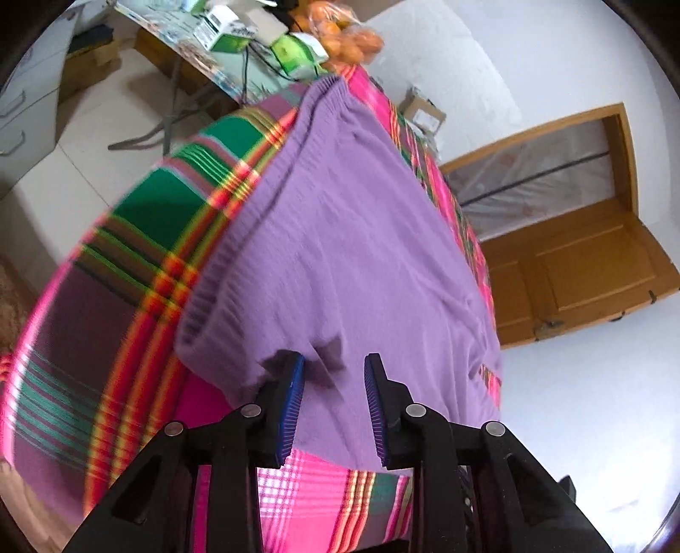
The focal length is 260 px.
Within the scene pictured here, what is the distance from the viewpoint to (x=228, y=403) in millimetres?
101

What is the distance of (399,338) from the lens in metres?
0.198

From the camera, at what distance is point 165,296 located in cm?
9.4

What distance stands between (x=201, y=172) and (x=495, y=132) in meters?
1.582

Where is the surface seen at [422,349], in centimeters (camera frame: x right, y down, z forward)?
(7.3, 4.9, 21.8)

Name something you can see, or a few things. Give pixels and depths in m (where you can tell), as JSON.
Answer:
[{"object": "bright plaid cover", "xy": [148, 255], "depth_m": 0.090}, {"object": "purple sweater", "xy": [340, 255], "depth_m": 0.172}, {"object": "wooden door", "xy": [585, 272]}]

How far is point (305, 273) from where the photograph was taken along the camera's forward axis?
14.3cm

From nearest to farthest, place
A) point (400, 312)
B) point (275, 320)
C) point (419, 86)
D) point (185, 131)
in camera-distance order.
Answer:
point (275, 320), point (400, 312), point (185, 131), point (419, 86)

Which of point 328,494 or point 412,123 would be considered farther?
point 412,123

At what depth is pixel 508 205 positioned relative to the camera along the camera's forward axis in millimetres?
1612

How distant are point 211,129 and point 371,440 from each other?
22.5 cm

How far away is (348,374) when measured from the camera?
0.496ft

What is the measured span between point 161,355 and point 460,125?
5.226ft

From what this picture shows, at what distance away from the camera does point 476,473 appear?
2.32 inches

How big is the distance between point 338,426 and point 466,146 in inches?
62.31

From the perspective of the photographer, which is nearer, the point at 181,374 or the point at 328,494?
the point at 181,374

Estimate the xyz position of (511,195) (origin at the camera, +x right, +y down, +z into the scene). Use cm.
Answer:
(128.9, -72.4, 154.5)

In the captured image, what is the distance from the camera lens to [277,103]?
17.8 centimetres
